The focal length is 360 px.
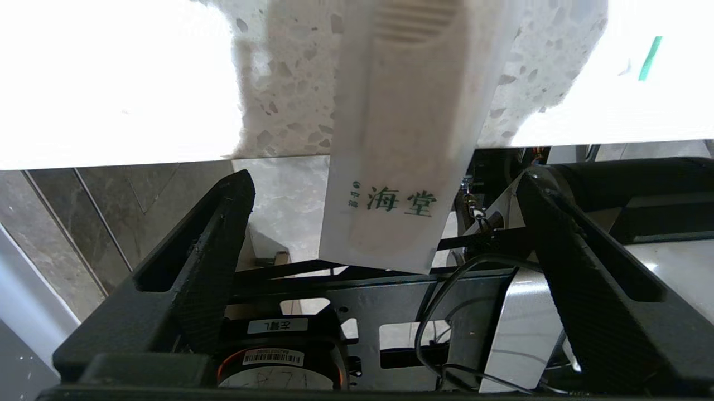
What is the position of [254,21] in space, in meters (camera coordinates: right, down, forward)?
(-0.023, -0.041, 0.080)

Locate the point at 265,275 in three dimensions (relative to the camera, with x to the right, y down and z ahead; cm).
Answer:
(-6.2, 4.8, 24.7)

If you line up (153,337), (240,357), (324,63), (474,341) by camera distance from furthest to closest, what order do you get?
(474,341) > (240,357) > (324,63) > (153,337)

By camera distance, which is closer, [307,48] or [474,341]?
[307,48]

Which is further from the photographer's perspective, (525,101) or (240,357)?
(240,357)

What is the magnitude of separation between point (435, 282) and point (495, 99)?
16.7cm

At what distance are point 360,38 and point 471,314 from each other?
225mm

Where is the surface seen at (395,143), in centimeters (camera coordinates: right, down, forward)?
(1.0, -1.7, 9.9)

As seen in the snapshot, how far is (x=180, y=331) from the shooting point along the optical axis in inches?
2.90

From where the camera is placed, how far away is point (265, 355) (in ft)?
0.758

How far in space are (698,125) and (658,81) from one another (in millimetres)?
21

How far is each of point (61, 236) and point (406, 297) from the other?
433 millimetres

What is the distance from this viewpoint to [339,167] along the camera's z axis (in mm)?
103

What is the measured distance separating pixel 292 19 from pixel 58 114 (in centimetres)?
6.4

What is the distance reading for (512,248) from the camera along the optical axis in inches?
9.85

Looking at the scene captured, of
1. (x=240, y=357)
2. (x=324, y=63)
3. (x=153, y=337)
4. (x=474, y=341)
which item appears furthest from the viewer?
(x=474, y=341)

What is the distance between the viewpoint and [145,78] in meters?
0.086

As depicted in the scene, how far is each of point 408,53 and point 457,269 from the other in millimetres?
166

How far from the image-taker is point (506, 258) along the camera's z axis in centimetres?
22.4

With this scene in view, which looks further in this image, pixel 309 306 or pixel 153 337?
pixel 309 306

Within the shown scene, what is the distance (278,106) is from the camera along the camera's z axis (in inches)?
3.61

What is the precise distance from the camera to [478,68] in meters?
0.088

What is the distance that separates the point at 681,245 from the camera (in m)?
0.251
